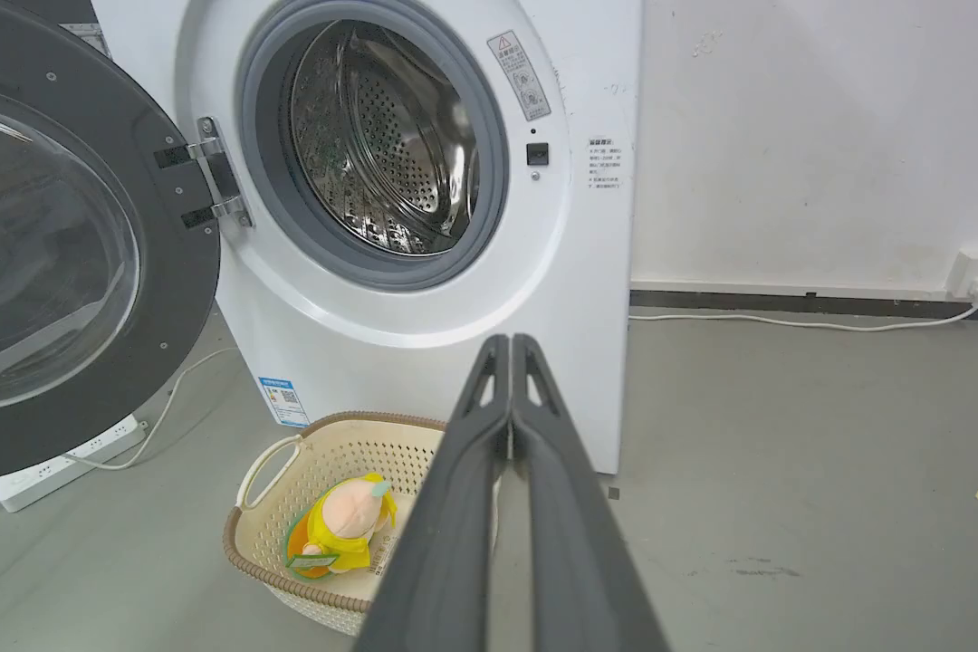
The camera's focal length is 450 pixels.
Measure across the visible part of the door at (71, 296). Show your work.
Real span: about 43.7 cm
Opposite edges: (71, 33), (71, 450)
Span in the image = 450 - 33 = 417 px
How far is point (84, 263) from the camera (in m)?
0.441
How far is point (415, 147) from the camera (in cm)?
86.8
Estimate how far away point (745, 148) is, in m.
0.863
